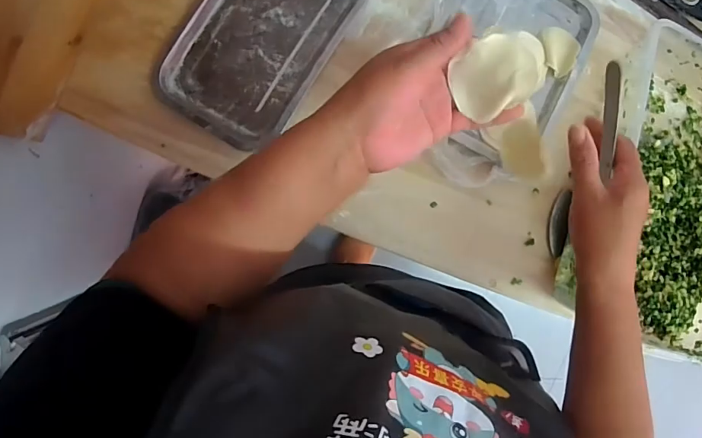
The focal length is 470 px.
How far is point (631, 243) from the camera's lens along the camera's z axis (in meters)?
0.314

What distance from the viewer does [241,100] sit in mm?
530

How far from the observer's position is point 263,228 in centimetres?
32.6

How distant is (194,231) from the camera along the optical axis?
1.050 feet

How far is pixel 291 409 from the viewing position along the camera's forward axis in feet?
0.678

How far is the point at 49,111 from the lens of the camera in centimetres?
52.6

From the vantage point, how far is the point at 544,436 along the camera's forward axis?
267mm

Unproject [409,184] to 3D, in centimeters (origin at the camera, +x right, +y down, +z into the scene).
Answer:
(6.8, -4.0, 53.7)

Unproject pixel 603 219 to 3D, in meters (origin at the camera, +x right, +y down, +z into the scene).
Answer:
(0.190, 0.002, 0.318)

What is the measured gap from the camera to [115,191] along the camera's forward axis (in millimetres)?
866

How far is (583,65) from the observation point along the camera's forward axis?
0.505 m

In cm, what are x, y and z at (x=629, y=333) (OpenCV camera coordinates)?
(21.2, 9.2, 30.7)
